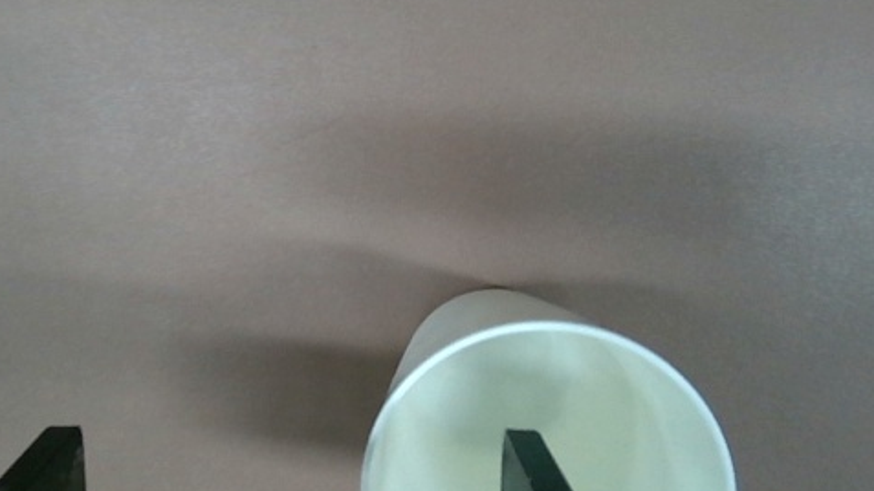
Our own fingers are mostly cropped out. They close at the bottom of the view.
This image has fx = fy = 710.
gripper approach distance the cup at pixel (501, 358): 6.3 cm
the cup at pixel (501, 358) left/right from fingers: Right: 6.2 cm
